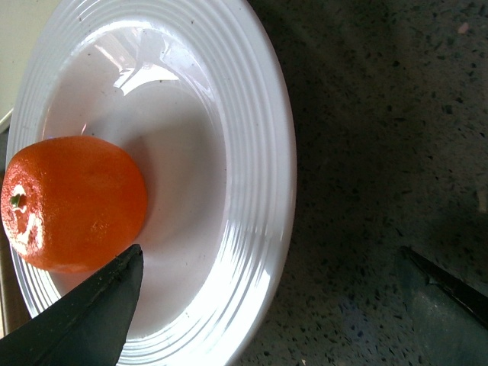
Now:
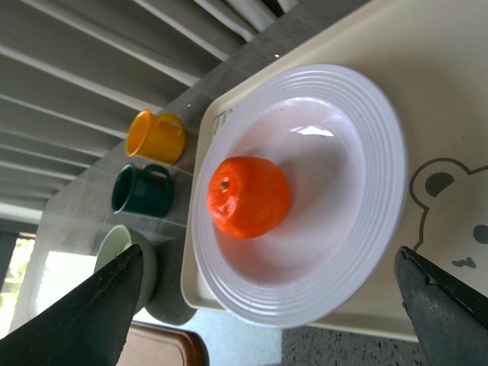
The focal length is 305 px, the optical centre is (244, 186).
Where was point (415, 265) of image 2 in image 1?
on the gripper
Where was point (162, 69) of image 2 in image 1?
out of view
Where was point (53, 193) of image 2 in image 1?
out of view
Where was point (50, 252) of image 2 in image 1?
out of view
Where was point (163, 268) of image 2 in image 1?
out of view
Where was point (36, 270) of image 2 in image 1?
out of view
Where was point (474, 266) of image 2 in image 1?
out of view
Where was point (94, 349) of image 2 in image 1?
on the gripper
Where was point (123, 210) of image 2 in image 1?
out of view
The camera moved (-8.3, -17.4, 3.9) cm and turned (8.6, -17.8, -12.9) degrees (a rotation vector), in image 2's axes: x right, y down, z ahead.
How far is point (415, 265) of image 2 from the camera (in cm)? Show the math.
In image 1: it moves with the camera, so can't triangulate
Estimated depth ≈ 8.9 cm
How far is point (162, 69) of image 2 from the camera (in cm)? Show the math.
In image 1: out of view, so can't triangulate
Estimated depth ≈ 48.9 cm
